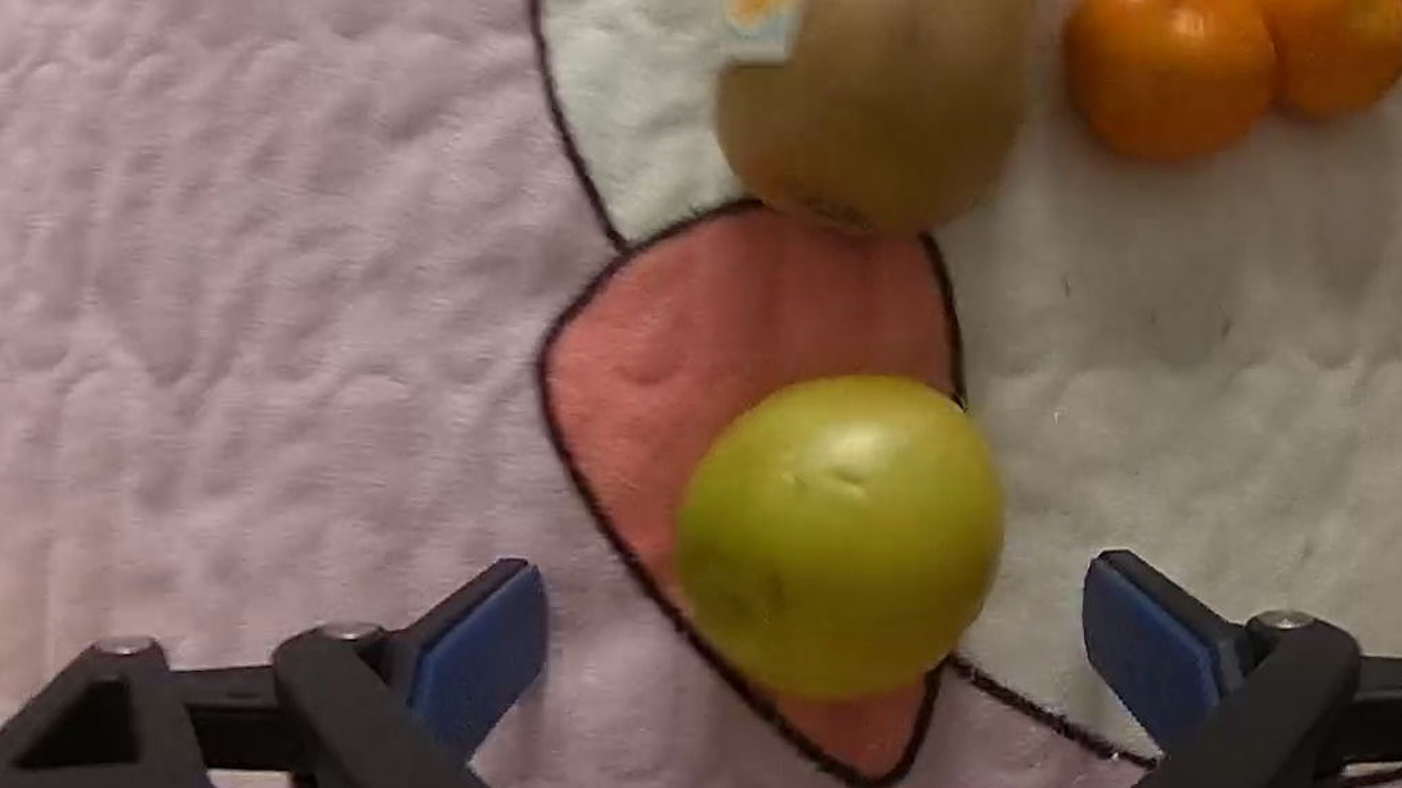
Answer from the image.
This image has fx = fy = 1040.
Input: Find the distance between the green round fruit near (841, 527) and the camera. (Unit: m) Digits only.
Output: 0.127
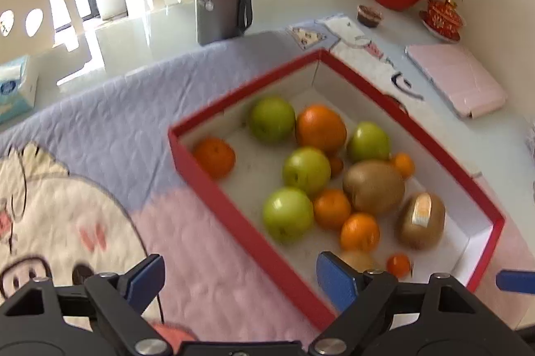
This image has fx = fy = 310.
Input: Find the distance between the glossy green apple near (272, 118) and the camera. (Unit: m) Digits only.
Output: 0.301
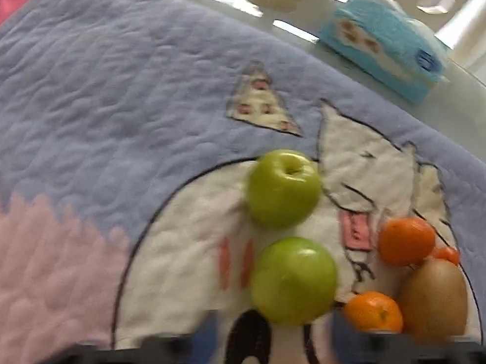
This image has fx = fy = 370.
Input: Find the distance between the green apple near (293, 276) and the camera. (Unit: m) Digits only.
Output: 0.181
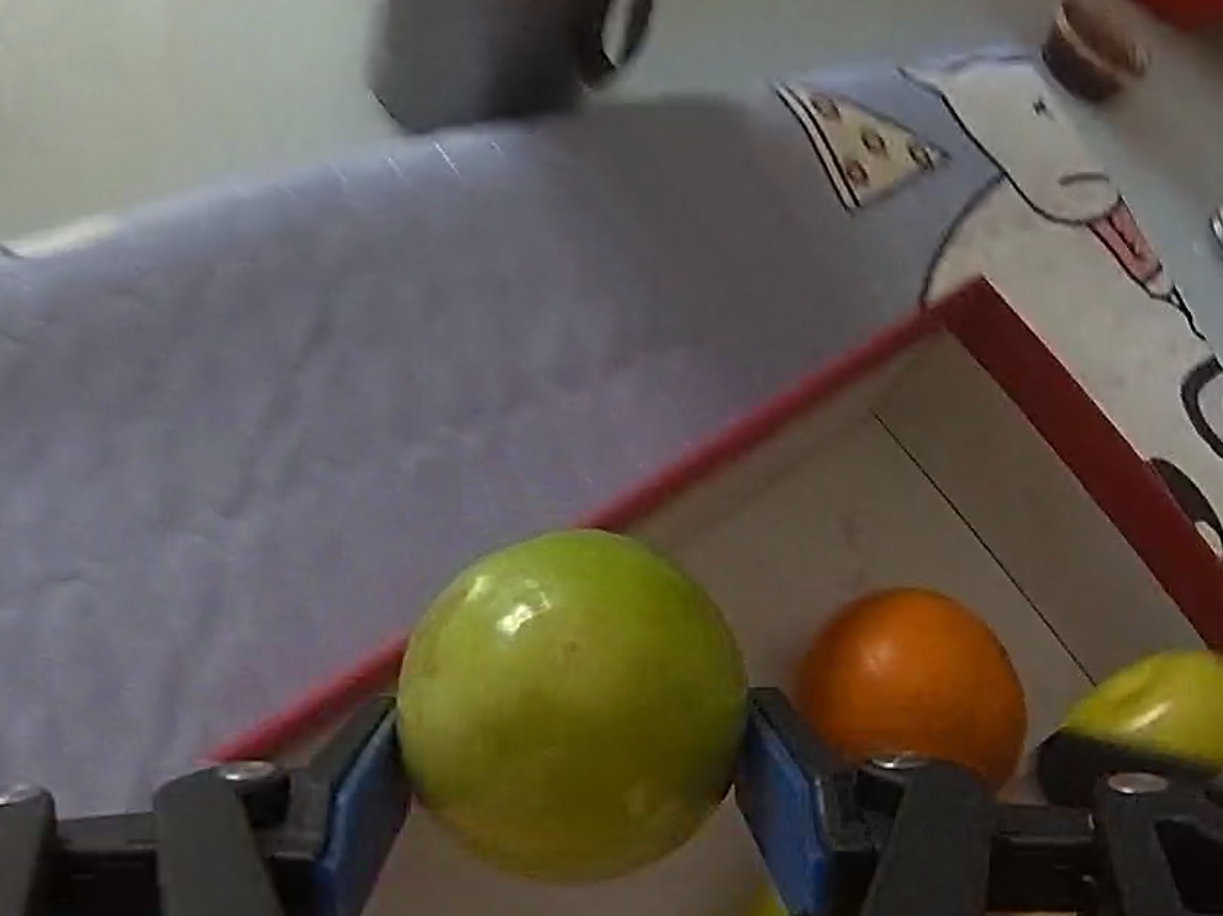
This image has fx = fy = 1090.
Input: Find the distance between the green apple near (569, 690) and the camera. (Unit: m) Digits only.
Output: 0.117
